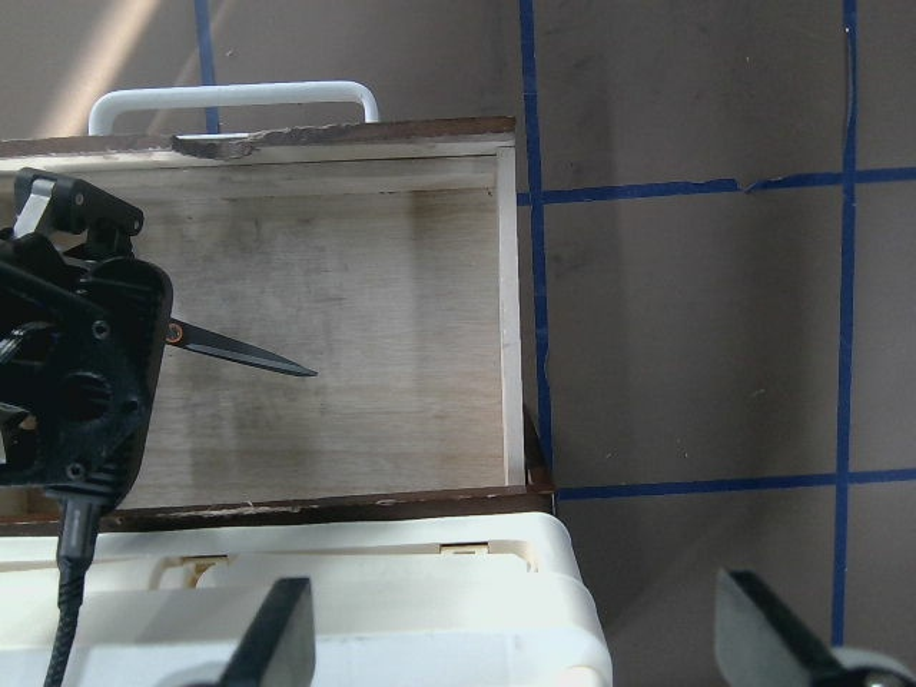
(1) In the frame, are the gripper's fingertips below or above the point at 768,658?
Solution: In the frame, the gripper's fingertips are above the point at 768,658.
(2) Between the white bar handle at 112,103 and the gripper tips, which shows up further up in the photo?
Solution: The white bar handle at 112,103 is further up in the photo.
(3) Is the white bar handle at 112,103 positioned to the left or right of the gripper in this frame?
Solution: Easy: left.
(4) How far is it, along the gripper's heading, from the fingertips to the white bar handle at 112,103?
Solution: Looks like 224 millimeters.
